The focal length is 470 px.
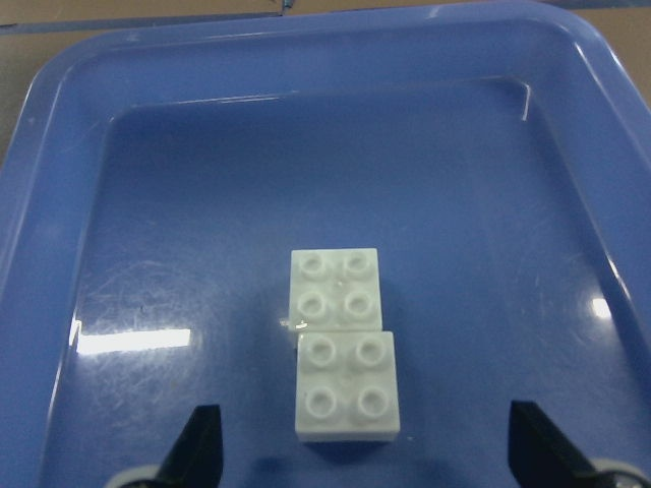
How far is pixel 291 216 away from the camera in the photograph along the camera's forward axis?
20.9 centimetres

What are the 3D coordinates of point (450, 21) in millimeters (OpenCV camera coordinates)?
(60, -109, 232)

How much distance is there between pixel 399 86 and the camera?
0.250 m

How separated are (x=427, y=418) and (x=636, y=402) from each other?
0.073m

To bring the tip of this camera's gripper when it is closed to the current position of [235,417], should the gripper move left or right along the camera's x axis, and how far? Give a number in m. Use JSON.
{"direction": "left", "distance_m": 0.044}

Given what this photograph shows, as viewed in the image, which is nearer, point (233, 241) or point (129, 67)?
point (233, 241)

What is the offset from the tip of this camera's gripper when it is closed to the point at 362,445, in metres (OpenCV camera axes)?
(0.000, 0.011, 0.000)

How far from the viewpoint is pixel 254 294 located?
7.48 inches

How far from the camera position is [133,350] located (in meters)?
0.179

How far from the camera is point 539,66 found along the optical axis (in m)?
0.237

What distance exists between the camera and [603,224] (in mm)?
195

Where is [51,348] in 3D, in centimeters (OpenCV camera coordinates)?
(-10.3, 3.9, 17.6)

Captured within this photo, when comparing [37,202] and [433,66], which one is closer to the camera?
[37,202]

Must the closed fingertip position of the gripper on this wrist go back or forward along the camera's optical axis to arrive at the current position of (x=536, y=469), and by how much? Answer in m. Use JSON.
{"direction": "back", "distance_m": 0.034}

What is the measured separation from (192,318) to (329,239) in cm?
6.4

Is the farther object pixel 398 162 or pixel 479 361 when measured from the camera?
pixel 398 162

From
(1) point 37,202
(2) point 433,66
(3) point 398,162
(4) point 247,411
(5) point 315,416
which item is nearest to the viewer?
(5) point 315,416

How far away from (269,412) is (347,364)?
0.117 feet

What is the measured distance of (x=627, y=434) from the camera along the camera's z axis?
159 mm

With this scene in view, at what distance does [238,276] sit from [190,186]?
5.4cm

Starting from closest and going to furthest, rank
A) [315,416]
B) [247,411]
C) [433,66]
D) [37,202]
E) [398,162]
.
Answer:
[315,416]
[247,411]
[37,202]
[398,162]
[433,66]

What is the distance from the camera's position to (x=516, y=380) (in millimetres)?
169

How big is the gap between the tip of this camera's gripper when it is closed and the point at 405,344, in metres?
0.032

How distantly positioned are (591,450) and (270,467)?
107mm

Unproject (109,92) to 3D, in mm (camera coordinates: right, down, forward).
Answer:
(-110, -76, 237)

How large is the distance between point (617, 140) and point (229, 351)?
0.176 metres

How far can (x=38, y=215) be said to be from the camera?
186 millimetres
